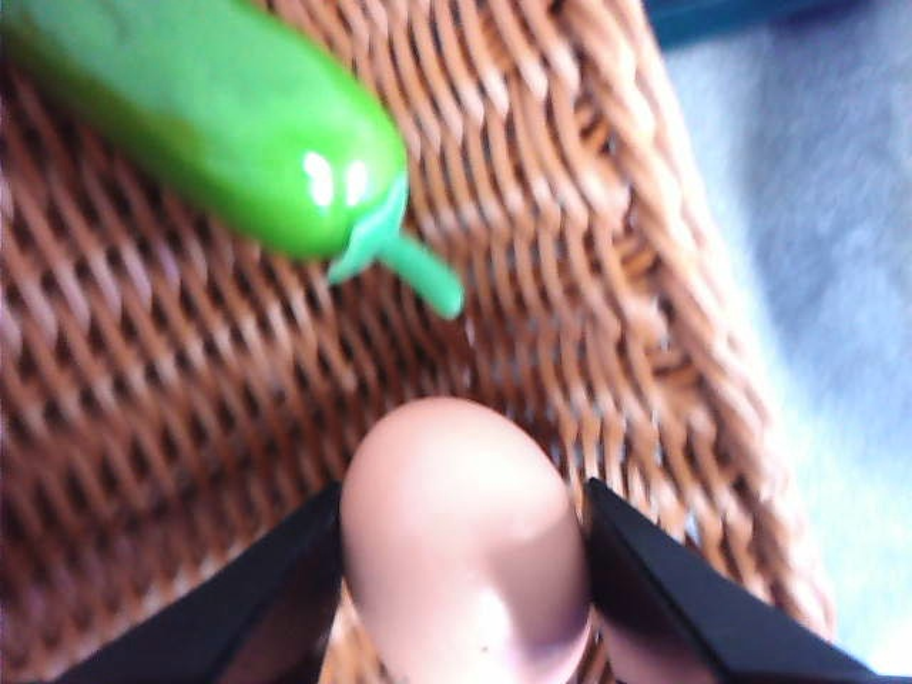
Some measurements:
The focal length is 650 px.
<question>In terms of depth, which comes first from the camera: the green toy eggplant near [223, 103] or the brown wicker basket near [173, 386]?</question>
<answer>That's the green toy eggplant.</answer>
